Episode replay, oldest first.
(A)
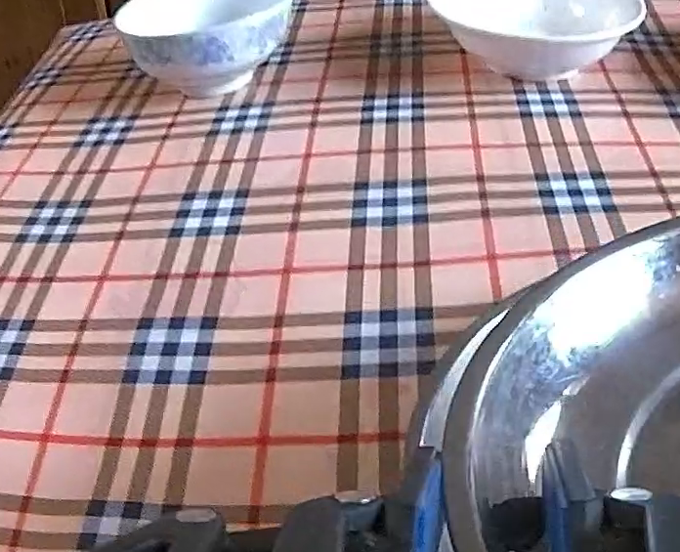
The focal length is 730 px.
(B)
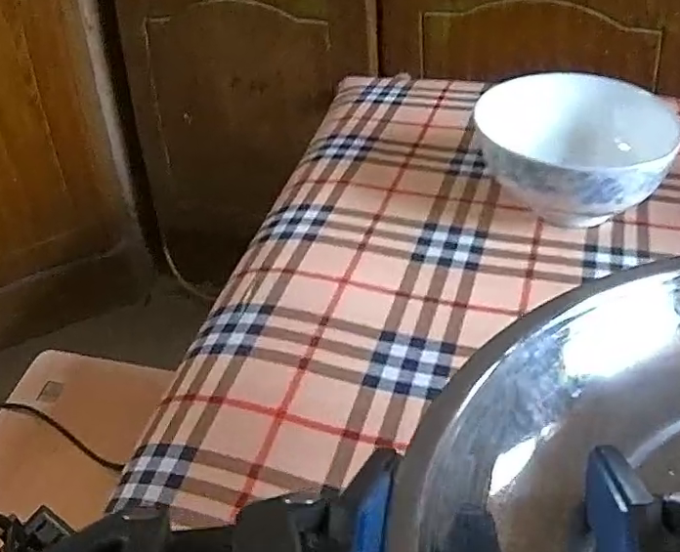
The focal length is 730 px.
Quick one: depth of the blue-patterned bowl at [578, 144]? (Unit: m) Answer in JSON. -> {"value_m": 0.469}
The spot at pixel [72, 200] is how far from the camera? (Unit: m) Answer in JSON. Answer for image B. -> {"value_m": 1.028}
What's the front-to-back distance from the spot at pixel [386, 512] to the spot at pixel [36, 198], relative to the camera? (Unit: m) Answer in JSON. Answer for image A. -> {"value_m": 0.323}
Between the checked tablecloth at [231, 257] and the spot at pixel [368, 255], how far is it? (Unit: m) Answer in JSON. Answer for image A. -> {"value_m": 0.071}
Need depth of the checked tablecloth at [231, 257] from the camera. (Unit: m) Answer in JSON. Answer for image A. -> {"value_m": 0.375}
